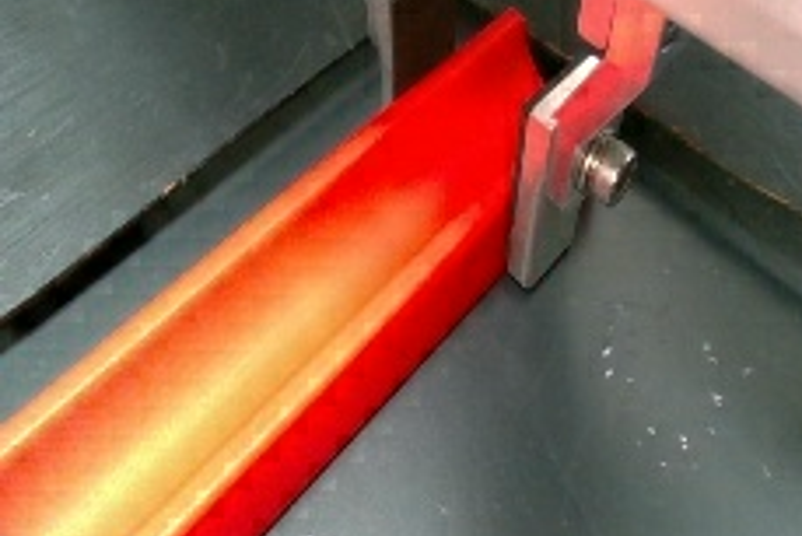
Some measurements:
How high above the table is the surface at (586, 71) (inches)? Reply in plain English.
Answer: Its height is 1.4 in.
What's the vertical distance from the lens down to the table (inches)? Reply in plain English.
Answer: The camera is at 4.4 in.
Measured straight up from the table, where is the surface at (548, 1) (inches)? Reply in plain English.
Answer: It's 0.6 in up.
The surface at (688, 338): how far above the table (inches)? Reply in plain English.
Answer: It's 0.0 in up.
